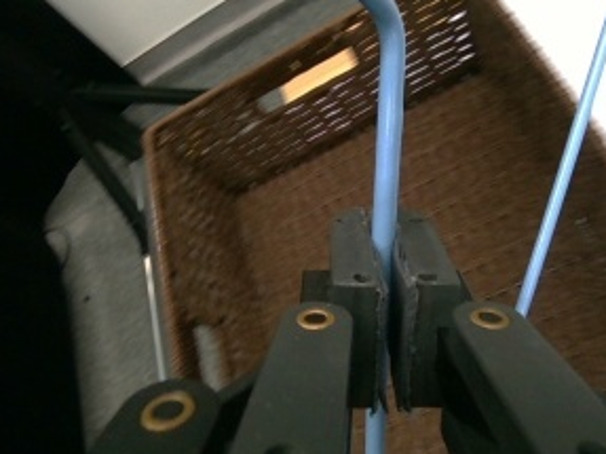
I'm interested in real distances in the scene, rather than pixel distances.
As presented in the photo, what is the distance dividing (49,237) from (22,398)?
1.669 ft

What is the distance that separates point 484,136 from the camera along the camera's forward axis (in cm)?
35.3

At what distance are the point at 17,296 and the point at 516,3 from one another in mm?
1270

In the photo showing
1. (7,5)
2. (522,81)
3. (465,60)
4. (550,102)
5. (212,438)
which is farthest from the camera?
(7,5)

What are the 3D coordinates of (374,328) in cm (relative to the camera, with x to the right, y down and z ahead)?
(1.3, 1.8, 8.1)

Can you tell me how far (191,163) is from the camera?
1.267 feet

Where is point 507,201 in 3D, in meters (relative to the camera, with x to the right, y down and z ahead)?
(0.151, -0.019, 0.329)

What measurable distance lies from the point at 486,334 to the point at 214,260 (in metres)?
0.31

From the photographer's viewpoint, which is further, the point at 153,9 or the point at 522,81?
the point at 153,9

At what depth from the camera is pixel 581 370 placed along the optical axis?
10.89 inches

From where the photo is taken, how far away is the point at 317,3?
1.40 metres

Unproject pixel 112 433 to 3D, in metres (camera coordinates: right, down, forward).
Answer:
(-0.022, 0.024, 0.055)

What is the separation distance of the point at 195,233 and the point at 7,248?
43.73 inches

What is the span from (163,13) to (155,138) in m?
1.19

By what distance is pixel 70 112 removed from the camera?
117.4cm

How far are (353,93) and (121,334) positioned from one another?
111.2 cm

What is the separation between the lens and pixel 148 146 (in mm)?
346

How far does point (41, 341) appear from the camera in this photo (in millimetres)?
1199

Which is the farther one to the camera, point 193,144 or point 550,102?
point 193,144

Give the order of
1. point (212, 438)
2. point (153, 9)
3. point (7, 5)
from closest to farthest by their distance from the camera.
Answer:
point (212, 438)
point (7, 5)
point (153, 9)

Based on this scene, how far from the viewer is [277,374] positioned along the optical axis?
0.06 metres

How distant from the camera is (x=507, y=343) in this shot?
0.208ft

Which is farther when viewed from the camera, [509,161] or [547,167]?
[509,161]
